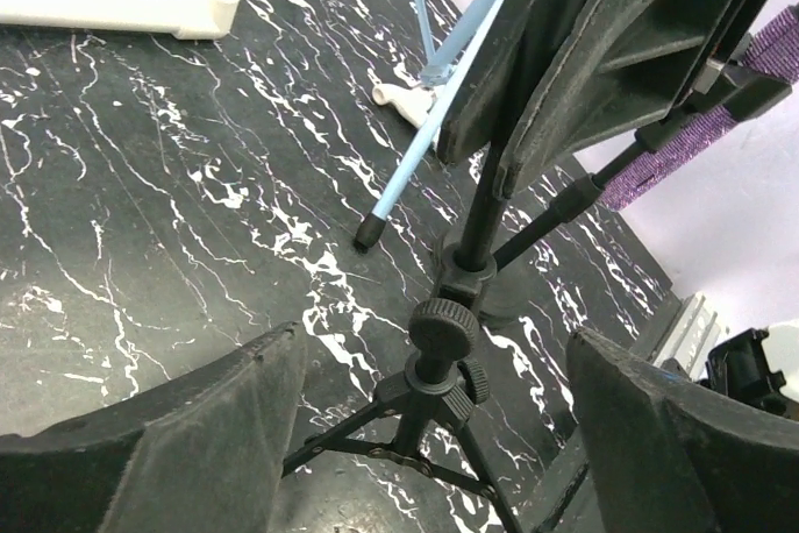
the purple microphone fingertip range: 0.31 m
